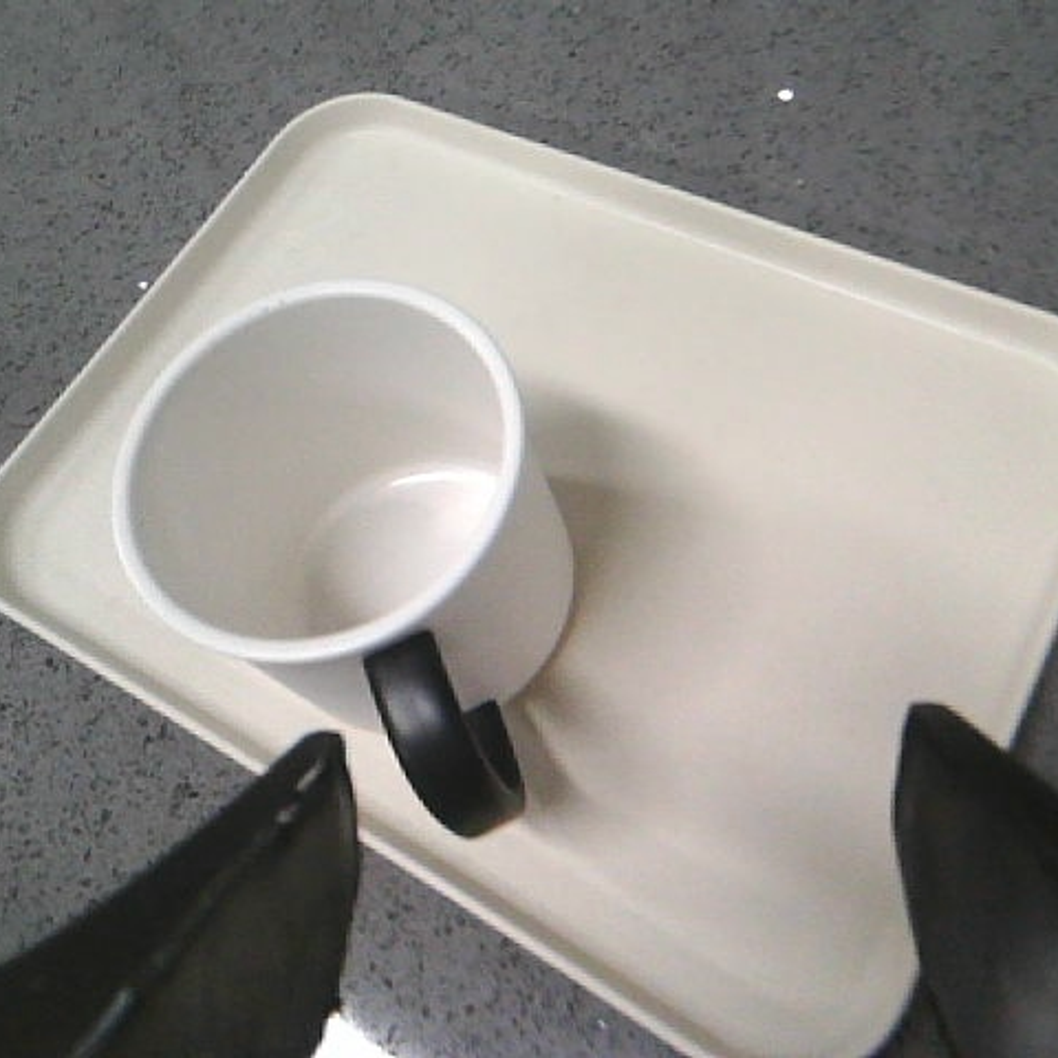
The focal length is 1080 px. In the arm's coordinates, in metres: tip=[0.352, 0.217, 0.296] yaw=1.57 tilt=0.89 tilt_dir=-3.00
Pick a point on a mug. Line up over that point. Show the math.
Mug: pixel (336, 512)
Where the gripper would land: (762, 982)
Gap right in the picture ≈ -0.115 m
Gap up in the picture ≈ 0.129 m
Picture right, in the arm's axes = (cos(yaw), sin(yaw)) = (cos(1.57), sin(1.57)) = (0.001, 1.000)
Picture up, in the arm's axes = (-sin(yaw), cos(yaw)) = (-1.000, 0.001)
Move = gap right * picture right + gap up * picture up = -0.115 * (0.001, 1.000) + 0.129 * (-1.000, 0.001) = (-0.129, -0.115) m
New position = tip + move = (0.352, 0.217) + (-0.129, -0.115) = (0.223, 0.102) m
Distance to move = sqrt((-0.129)^2 + (-0.115)^2) = 0.173 m
Already lined up (within 0.02 m)? 0.173 >= 0.02, so no
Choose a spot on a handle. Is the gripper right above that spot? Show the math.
Handle: pixel (457, 759)
Where the gripper would land: (762, 982)
Gap right in the picture ≈ -0.056 m
Gap up in the picture ≈ 0.037 m
Picture right, in the arm's axes = (cos(yaw), sin(yaw)) = (cos(1.57), sin(1.57)) = (0.001, 1.000)
Picture up, in the arm's axes = (-sin(yaw), cos(yaw)) = (-1.000, 0.001)
Move = gap right * picture right + gap up * picture up = -0.056 * (0.001, 1.000) + 0.037 * (-1.000, 0.001) = (-0.037, -0.056) m
New position = tip + move = (0.352, 0.217) + (-0.037, -0.056) = (0.315, 0.161) m
Distance to move = sqrt((-0.037)^2 + (-0.056)^2) = 0.067 m
Lined up (within 0.02 m)? 0.067 >= 0.02, so no
